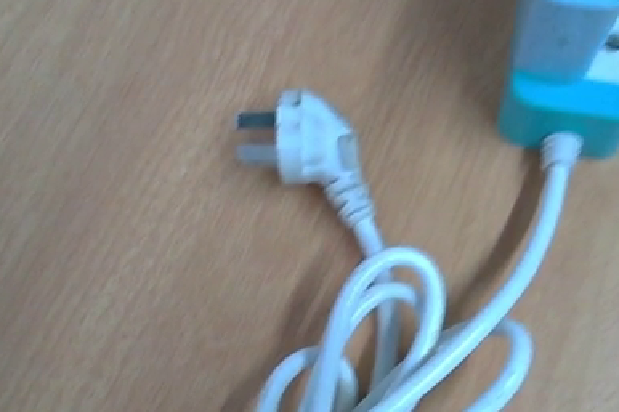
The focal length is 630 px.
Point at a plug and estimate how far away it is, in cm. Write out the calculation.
Position in the image: (315, 149)
Endpoints: (298, 90), (298, 183)
Size in the image = 183 - 90 = 93 px
Physical size: about 3.4 cm
Depth = focal length * physical size / size in the image = 630 * 3.4 / 93 = 23.0 cm
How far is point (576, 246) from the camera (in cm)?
23.7
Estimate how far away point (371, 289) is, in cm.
21.4
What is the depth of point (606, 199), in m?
0.241
